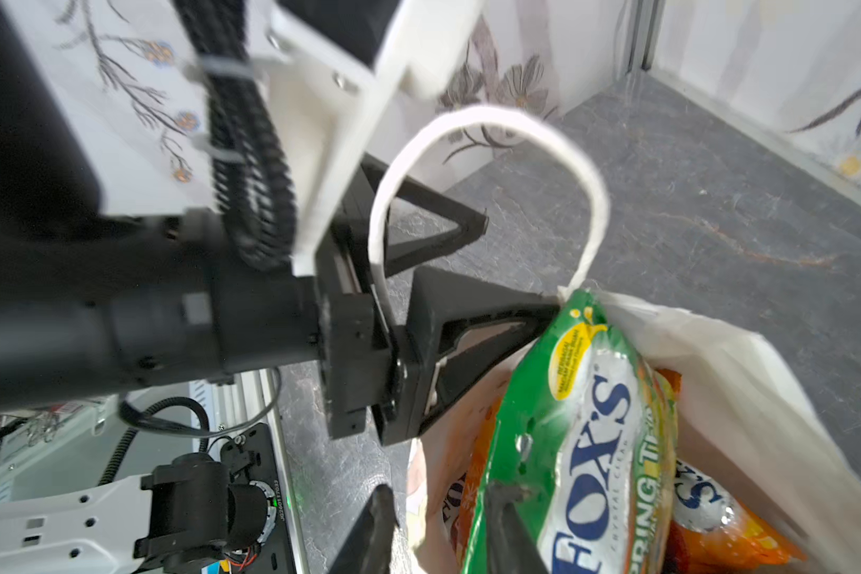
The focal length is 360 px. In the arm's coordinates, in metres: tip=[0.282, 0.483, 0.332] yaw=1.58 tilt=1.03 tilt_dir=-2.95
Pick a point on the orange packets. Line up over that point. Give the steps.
Orange packets: pixel (727, 533)
Where the gripper would land: (527, 521)
Gap right in the picture ~ 0.115 m
Gap up in the picture ~ -0.009 m
Picture right, in the arm's axes = (cos(yaw), sin(yaw)) = (cos(1.58), sin(1.58)) = (-0.009, 1.000)
Picture up, in the arm's axes = (-sin(yaw), cos(yaw)) = (-1.000, -0.009)
Move = gap right * picture right + gap up * picture up = 0.115 * (-0.009, 1.000) + (-0.009) * (-1.000, -0.009) = (0.008, 0.115) m
New position = tip + move = (0.282, 0.483) + (0.008, 0.115) = (0.290, 0.598) m
Distance to move = sqrt(0.008**2 + 0.115**2) = 0.115 m
Lined up already (within 0.02 m)? 0.115 >= 0.02, so no
